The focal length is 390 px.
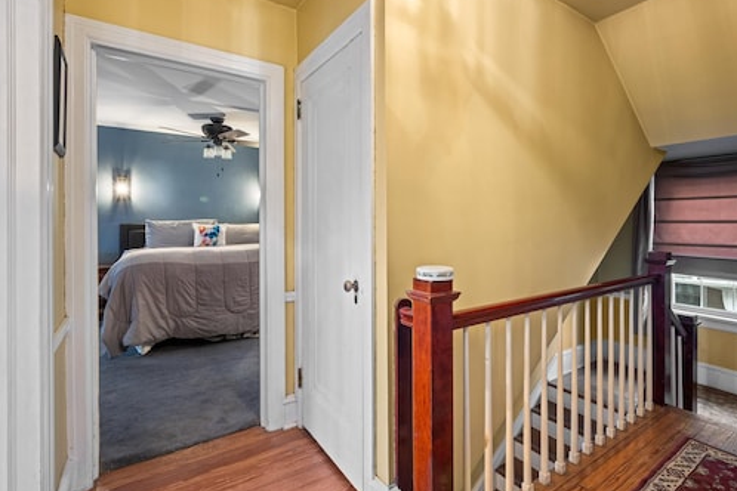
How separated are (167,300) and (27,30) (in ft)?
9.97

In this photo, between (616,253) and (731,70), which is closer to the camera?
(731,70)

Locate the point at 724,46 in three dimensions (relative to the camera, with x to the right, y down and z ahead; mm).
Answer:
(2118, -1181, 2067)

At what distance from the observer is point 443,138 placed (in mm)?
1725

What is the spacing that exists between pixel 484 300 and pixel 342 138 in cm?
108

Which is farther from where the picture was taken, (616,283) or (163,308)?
(163,308)

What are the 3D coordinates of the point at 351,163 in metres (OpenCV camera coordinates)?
(-0.07, -0.39, 1.81)

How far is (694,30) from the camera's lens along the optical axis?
2.08 metres

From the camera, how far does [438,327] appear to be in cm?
134

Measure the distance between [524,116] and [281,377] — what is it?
2.07 m

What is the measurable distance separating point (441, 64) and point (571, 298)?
4.12 ft

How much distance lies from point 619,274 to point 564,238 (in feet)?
9.10

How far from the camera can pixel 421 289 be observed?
4.42 feet

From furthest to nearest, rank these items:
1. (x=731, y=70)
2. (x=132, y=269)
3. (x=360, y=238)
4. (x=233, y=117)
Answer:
(x=233, y=117) > (x=132, y=269) > (x=731, y=70) > (x=360, y=238)

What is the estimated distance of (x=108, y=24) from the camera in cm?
187

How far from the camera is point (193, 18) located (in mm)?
2069

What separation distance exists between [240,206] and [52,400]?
18.7 feet

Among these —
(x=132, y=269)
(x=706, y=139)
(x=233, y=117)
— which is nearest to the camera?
(x=706, y=139)

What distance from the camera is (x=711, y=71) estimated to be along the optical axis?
7.25 ft

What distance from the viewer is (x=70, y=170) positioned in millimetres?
1857

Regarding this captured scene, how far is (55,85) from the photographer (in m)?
1.47

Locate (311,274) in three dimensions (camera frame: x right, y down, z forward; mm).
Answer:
(-311, 159, 2269)

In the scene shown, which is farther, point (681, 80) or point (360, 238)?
point (681, 80)
